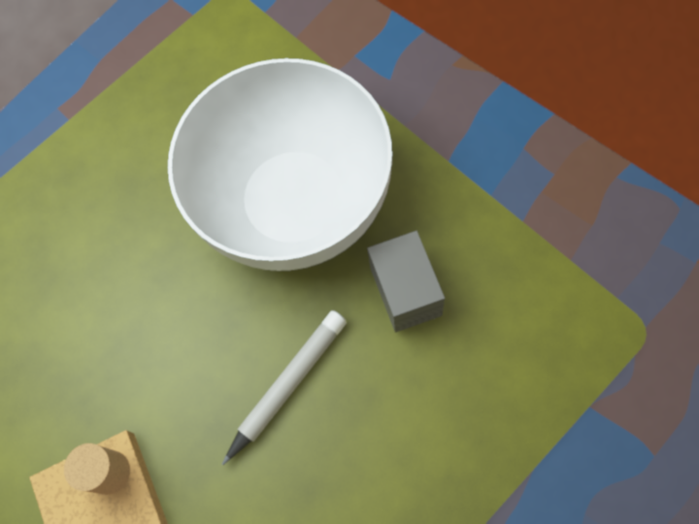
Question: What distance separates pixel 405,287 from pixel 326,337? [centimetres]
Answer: 7

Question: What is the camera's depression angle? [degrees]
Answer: 70

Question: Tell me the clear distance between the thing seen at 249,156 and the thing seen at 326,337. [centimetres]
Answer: 4

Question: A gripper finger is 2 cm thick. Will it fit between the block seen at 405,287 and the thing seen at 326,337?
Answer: Yes.

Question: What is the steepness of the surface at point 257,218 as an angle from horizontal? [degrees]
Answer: 0

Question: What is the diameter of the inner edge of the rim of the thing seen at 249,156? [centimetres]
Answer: 15

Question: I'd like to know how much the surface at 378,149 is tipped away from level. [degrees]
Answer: 68

